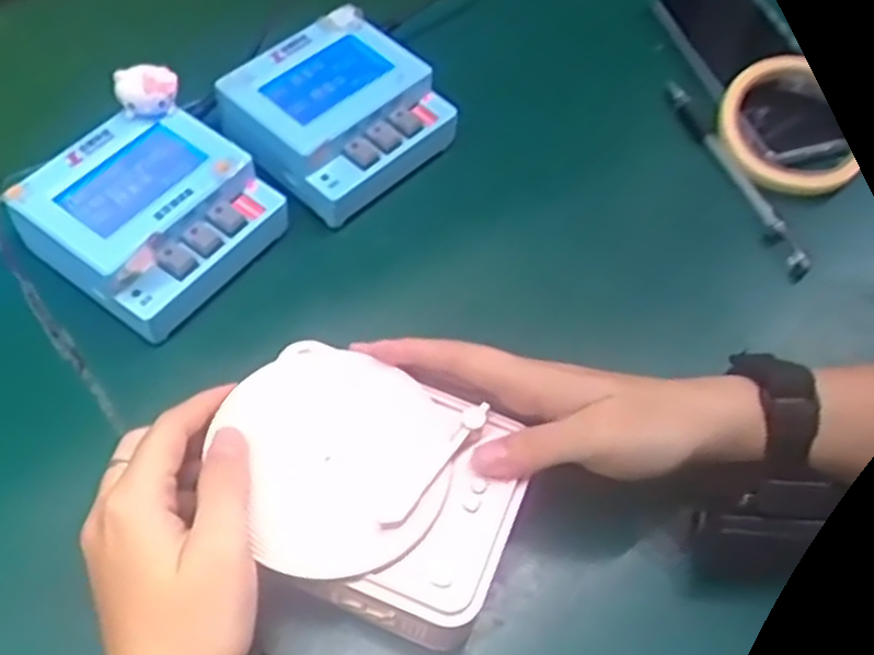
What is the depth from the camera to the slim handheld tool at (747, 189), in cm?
53.2
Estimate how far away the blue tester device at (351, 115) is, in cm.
49.9
